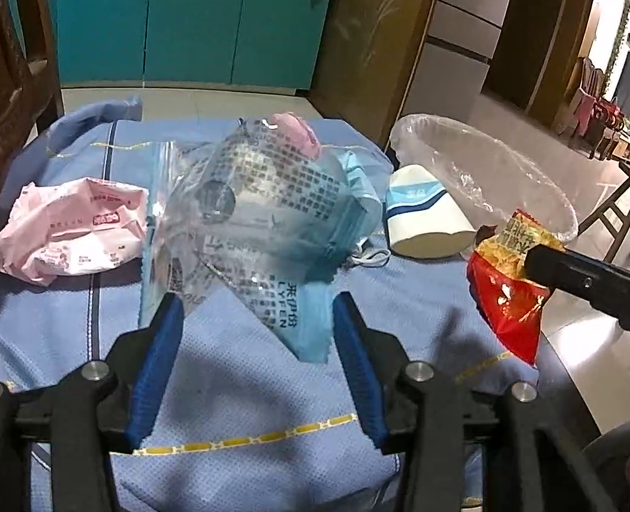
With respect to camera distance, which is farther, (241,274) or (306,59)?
(306,59)

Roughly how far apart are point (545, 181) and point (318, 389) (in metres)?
0.479

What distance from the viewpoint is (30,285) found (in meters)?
0.201

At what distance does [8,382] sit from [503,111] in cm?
396.1

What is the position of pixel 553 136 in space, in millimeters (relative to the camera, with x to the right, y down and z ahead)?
(2611, -1140, 3187)

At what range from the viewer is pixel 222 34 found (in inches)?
55.73

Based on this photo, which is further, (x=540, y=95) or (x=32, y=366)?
(x=540, y=95)

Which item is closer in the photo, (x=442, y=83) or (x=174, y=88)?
(x=174, y=88)

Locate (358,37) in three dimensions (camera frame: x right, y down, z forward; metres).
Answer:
(0.214, -0.897, 1.342)

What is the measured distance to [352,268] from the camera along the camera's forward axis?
29.5cm

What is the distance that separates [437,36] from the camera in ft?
5.292

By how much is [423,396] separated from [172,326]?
73 millimetres

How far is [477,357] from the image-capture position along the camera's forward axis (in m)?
0.252

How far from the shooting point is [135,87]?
4.712 feet

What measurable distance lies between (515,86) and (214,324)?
4.766 metres

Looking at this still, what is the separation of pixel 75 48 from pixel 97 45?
0.356ft

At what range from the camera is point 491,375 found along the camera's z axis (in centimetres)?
24.2

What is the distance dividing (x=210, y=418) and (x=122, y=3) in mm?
1664

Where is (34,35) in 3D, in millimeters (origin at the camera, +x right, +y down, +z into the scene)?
(-285, -224, 246)

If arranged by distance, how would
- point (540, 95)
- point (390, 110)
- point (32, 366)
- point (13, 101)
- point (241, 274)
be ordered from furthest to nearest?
point (540, 95) → point (390, 110) → point (13, 101) → point (32, 366) → point (241, 274)

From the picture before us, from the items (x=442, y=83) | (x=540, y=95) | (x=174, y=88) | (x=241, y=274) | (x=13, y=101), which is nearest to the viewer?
(x=241, y=274)

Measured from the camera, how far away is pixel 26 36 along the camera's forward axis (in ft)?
0.793

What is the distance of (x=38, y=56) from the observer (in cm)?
26.2
